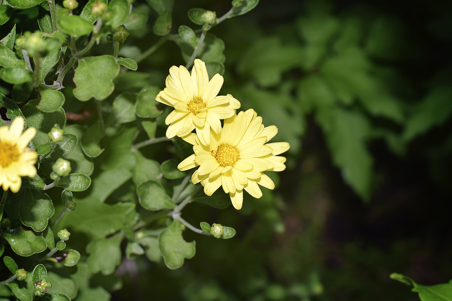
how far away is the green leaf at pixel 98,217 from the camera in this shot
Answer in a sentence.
The distance from the camera to the green leaf at pixel 98,217 comes out to 25.1 cm.
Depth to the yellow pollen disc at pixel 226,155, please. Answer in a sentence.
The camera sees the yellow pollen disc at pixel 226,155 at a depth of 22.2 cm.
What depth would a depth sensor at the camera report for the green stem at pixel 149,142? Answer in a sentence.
The green stem at pixel 149,142 has a depth from the camera of 24.5 cm.
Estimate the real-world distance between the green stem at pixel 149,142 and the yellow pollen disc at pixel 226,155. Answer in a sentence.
The vector from the green stem at pixel 149,142 to the yellow pollen disc at pixel 226,155 has a length of 4.2 cm.
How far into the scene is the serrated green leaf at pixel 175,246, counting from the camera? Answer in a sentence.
The distance from the camera to the serrated green leaf at pixel 175,246 comes out to 23.3 cm.
